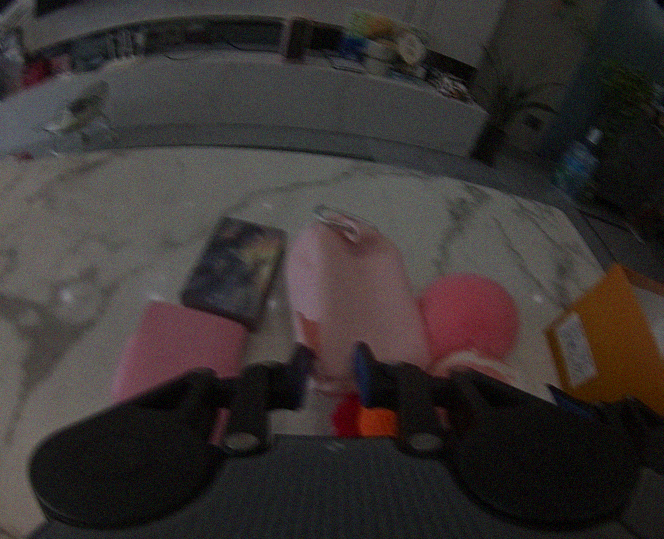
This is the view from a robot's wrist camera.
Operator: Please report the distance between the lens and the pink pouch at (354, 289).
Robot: It's roughly 19.2 cm from the lens.
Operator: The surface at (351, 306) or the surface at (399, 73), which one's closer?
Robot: The surface at (351, 306), I think.
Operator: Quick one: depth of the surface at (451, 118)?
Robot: Estimated at 135.3 cm.
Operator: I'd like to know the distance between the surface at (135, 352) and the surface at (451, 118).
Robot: Close to 161.1 cm.
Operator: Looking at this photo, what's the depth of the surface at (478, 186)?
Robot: Approximately 45.3 cm.
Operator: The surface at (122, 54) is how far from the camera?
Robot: Roughly 94.6 cm from the viewpoint.
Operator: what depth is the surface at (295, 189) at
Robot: Its depth is about 33.6 cm.
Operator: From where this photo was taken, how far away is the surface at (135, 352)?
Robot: About 16.2 cm from the camera.
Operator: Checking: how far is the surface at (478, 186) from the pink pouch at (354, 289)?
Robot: About 37.2 cm.
